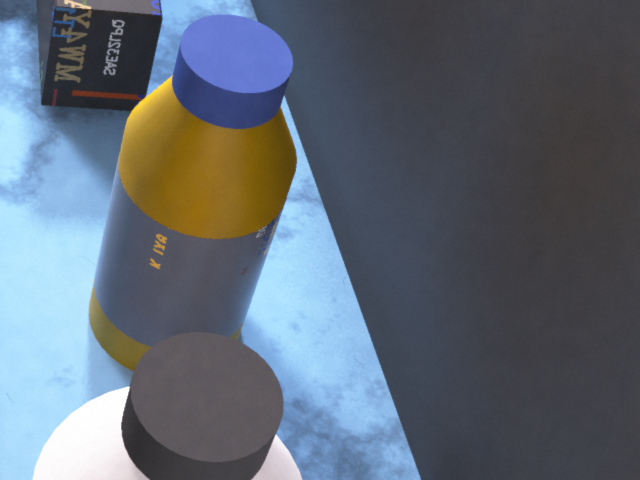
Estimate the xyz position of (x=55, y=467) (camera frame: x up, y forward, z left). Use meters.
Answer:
(-0.047, 0.286, 0.055)

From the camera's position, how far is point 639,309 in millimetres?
312

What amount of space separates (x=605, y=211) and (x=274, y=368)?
0.151 meters

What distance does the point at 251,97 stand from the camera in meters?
0.352

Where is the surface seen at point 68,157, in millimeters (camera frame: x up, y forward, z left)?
(29, 477, 87)

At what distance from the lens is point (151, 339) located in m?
0.413

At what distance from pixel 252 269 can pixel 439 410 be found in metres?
0.070

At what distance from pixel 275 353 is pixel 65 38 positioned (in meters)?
0.129

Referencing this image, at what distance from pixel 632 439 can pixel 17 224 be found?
0.735 ft

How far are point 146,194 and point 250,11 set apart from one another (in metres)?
0.197

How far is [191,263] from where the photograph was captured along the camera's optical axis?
385 mm

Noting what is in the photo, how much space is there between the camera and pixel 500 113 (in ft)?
1.207

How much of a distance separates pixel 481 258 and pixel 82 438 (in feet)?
0.458

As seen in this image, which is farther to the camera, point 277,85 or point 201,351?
point 277,85

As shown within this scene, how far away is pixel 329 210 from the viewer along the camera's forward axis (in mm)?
488

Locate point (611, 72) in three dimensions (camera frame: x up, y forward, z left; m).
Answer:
(0.039, 0.318, -0.067)

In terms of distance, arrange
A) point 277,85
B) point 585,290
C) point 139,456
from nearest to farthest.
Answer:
1. point 139,456
2. point 585,290
3. point 277,85

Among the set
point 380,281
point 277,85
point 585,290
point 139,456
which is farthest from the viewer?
point 380,281

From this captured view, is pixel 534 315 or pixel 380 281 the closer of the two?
pixel 534 315

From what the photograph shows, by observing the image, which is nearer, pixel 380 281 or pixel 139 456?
pixel 139 456

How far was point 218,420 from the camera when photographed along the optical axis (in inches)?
10.36

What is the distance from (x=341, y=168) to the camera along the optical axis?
0.475 metres

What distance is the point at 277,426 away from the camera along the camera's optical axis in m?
0.266
